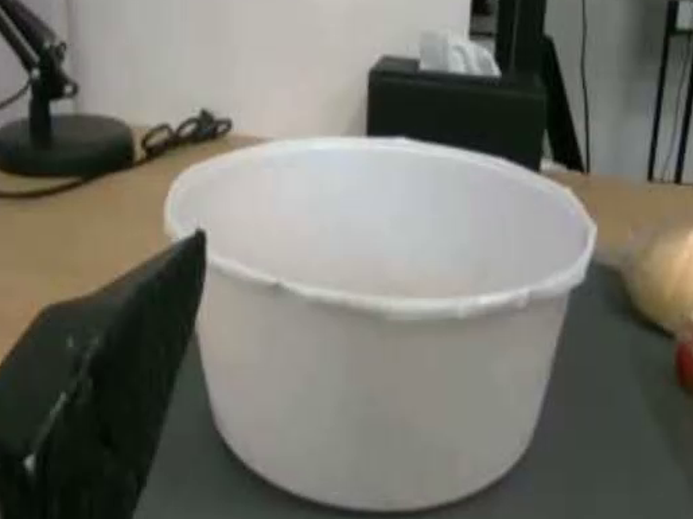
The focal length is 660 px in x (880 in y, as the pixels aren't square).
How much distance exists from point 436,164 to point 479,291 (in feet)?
0.26

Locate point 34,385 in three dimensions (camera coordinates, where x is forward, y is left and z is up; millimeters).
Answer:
(88, 40, -12)

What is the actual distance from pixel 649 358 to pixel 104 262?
1.365ft

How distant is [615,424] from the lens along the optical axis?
0.36 m

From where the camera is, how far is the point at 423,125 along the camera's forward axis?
728mm

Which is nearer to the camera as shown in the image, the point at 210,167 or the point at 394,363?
the point at 394,363

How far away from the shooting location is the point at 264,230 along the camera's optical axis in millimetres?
426

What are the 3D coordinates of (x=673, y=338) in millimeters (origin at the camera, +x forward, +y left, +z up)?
(447, -236, -42)

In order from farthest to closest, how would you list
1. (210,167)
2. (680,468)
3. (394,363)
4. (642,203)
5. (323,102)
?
(323,102)
(642,203)
(210,167)
(680,468)
(394,363)

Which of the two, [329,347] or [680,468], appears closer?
[329,347]

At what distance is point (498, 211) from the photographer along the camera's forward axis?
0.41m

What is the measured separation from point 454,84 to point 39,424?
0.67 metres

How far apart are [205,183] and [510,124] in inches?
16.61

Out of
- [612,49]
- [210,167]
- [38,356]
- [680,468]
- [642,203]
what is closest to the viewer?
[38,356]

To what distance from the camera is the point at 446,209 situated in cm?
43.5

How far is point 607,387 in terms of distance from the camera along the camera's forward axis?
395 millimetres

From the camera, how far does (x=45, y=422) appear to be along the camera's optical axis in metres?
0.08

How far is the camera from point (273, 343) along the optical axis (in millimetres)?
278

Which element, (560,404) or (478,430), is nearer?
(478,430)

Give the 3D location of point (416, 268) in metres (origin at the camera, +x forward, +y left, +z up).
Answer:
(0.437, -0.049, -0.004)

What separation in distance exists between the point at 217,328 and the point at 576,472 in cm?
19.0

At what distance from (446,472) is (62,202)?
48.7 centimetres

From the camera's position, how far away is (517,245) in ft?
1.26
